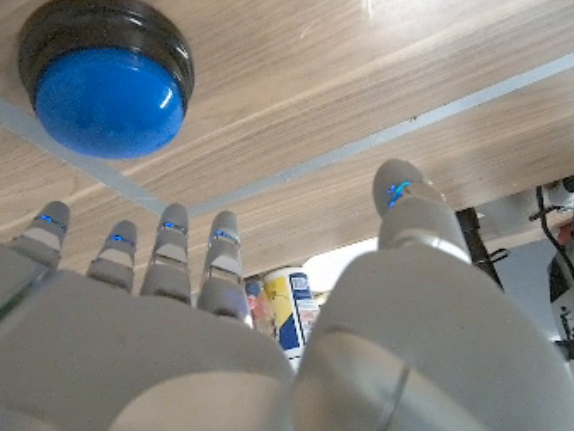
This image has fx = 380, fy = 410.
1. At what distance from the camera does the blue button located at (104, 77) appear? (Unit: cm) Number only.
16.3
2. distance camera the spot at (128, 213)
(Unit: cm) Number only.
33.6
